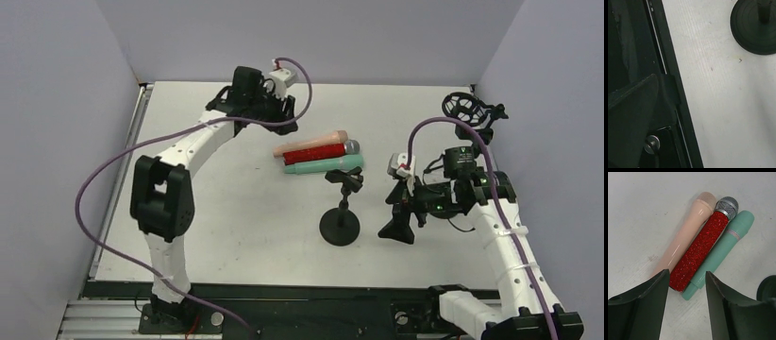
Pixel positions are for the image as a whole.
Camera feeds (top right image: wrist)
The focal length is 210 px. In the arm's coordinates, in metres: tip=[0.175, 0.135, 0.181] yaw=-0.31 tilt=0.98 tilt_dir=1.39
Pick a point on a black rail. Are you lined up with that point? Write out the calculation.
Black rail: pixel (615, 25)
Spot straight below the gripper: (742, 78)
Error right in the image ≈ -0.242 m
Error up in the image ≈ 0.099 m
Image right, in the arm's axes = (cos(yaw), sin(yaw)) = (cos(-0.31), sin(-0.31)) = (0.952, -0.305)
Image up, in the arm's axes = (-sin(yaw), cos(yaw)) = (0.305, 0.952)
Move = error right × image right + error up × image up = -0.242 × (0.952, -0.305) + 0.099 × (0.305, 0.952) = (-0.200, 0.168) m
New position = tip + move = (0.175, 0.135) + (-0.200, 0.168) = (-0.025, 0.303) m
Length of the move = √((-0.200)² + 0.168²) = 0.261 m
Lined up (within 0.02 m)? 0.261 ≥ 0.02, so no
